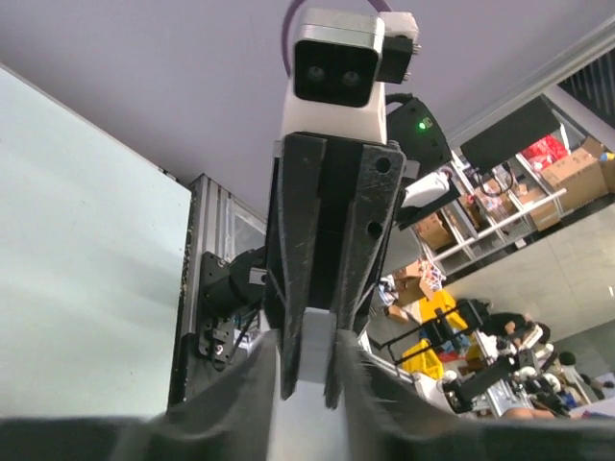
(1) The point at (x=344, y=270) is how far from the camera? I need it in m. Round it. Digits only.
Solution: 0.18
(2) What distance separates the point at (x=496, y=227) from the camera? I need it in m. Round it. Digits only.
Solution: 3.75
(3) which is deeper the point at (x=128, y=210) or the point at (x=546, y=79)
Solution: point at (x=546, y=79)
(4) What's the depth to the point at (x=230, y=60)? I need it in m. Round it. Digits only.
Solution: 0.70
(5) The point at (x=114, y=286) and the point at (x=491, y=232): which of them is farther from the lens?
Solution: point at (x=491, y=232)
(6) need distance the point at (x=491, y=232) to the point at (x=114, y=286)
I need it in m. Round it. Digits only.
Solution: 3.92
